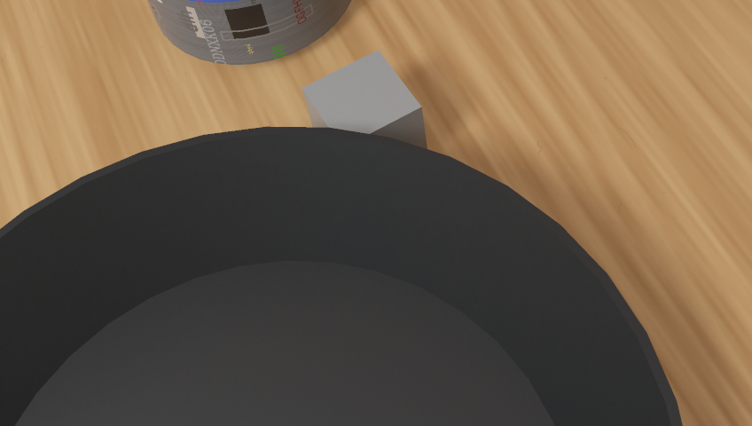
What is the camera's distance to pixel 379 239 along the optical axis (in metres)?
0.356

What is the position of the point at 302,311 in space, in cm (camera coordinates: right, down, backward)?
(-2.4, 3.3, -35.8)

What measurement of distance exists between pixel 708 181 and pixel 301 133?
14.2 centimetres

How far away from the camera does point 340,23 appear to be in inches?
16.94

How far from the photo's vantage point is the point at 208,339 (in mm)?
356

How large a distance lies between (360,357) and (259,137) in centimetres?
7.9

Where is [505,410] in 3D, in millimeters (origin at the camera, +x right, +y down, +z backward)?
(40, 61, -331)

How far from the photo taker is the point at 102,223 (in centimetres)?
35.2

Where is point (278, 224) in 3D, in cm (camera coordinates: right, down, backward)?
(-3.3, 0.4, -36.3)

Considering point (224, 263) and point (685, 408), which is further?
point (224, 263)

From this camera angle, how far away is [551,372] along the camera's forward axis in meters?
0.326

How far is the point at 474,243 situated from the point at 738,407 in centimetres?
9.4

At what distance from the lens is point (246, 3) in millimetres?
389

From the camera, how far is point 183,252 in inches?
14.36

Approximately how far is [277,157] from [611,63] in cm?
13.7

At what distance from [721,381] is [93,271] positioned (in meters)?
0.205

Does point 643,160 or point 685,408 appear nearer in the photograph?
point 685,408

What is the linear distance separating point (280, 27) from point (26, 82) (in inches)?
4.38

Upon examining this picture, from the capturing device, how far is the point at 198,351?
354 millimetres

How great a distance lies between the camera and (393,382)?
0.340m

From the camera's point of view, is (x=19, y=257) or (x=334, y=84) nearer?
(x=19, y=257)
